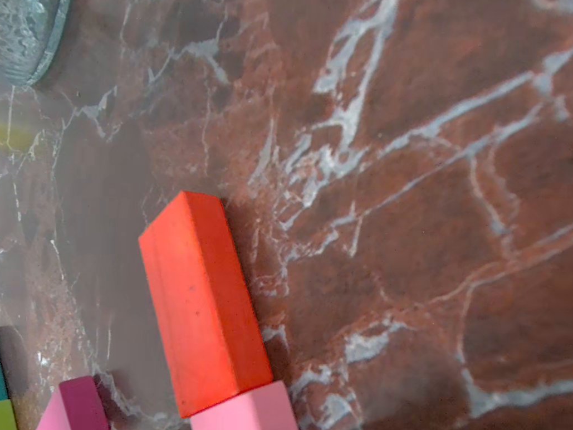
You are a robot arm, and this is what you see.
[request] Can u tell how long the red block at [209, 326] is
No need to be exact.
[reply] 6 cm.
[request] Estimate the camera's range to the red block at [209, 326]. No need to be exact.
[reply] 11 cm.
